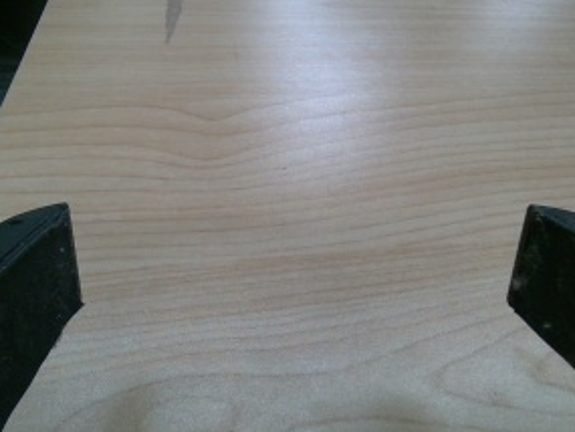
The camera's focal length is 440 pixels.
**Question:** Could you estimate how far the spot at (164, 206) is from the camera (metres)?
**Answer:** 0.169 metres

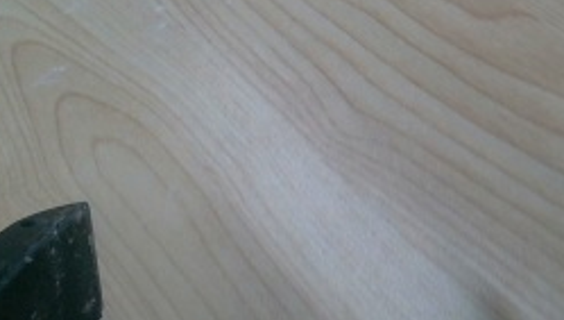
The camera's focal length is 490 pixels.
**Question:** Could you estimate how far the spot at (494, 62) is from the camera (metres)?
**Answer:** 0.151 metres

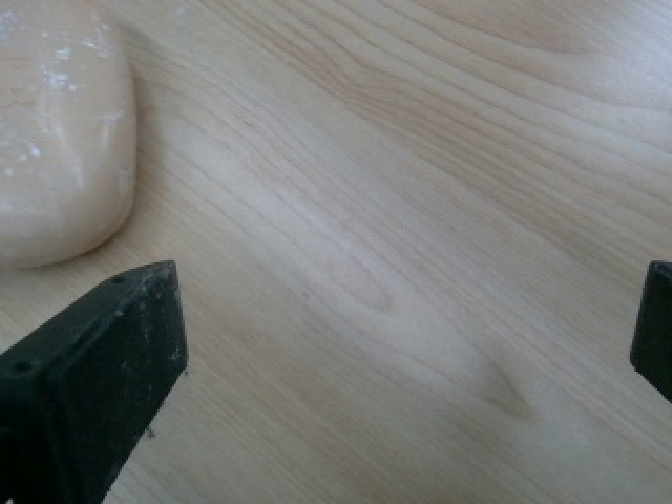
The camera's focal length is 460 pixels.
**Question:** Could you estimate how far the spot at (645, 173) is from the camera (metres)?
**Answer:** 0.147 metres

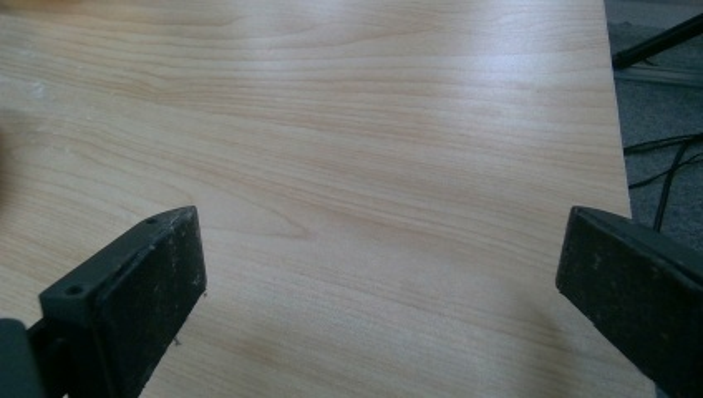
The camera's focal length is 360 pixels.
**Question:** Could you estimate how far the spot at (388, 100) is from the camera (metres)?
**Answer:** 0.160 metres

